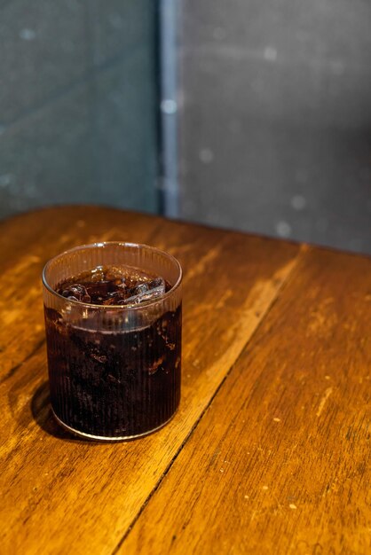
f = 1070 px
[request] Does a 2in opening suffice to grasp the ribbed glass tumbler across its width?
[reply] nope
[request] length the glass base please
Report lengths in inches. Answer in a sentence.
[reply] It comes to about 2.7in.
[request] length the glass rim please
Report lengths in inches. Tell me briefly.
[reply] 3.1in, roughly.
